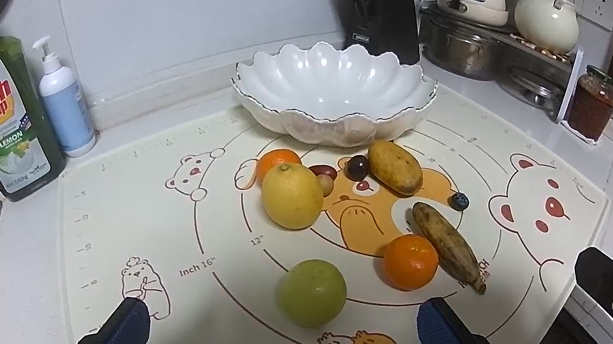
I want the one farther from the camera, the blueberry at pixel x=458, y=201 or the green apple at pixel x=311, y=293.
[A] the blueberry
[B] the green apple
Answer: A
the depth at the brown-spotted banana at pixel x=447, y=246?
[A] 25.5 cm
[B] 16.8 cm
Answer: A
Is the pump bottle at pixel x=66, y=101 nearer the camera than the lemon at pixel x=291, y=195, or is it the reverse?
[A] the lemon
[B] the pump bottle
Answer: A
check: width of the lemon at pixel x=291, y=195 < 10 cm?
[A] No
[B] Yes
Answer: B
From the camera, how far is the mango at pixel x=395, y=167?
[A] 32.3 cm
[B] 65.4 cm
Answer: A
Estimate the camera's range to the empty white scalloped bowl at pixel x=335, y=91.
[A] 95.5 cm
[B] 50.7 cm
Answer: B
